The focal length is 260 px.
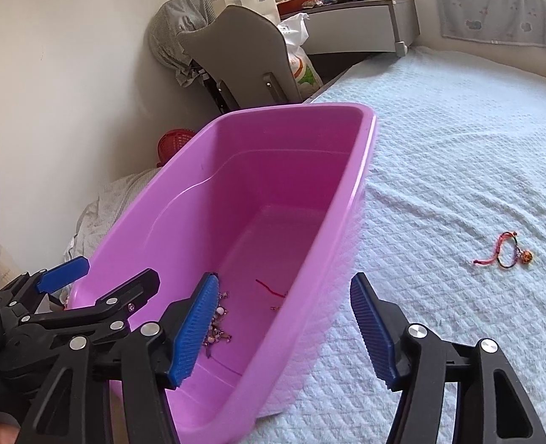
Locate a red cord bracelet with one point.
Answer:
[505, 255]

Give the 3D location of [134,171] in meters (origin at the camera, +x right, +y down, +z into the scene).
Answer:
(-0.692, -0.250, 1.149)

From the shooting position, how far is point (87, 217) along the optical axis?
0.907 meters

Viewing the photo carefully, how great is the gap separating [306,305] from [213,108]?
1431mm

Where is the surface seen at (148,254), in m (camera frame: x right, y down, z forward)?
(-0.162, 0.042, 0.309)

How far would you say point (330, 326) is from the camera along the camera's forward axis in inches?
11.90

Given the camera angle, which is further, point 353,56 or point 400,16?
point 353,56

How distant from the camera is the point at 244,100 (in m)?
0.954

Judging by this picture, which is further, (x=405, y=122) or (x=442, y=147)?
(x=405, y=122)

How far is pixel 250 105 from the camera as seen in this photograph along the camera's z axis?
3.173 feet

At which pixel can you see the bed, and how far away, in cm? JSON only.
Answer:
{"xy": [494, 142], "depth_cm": 38.6}

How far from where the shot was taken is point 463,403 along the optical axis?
0.172 ft

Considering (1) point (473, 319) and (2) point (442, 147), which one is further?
(2) point (442, 147)

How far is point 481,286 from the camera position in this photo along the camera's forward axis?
251mm

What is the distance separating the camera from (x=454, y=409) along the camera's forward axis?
0.574 feet

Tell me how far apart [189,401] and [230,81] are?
0.999m

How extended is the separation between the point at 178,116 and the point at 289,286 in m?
1.200

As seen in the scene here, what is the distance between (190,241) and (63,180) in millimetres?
1002

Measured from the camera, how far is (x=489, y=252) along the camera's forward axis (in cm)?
27.3
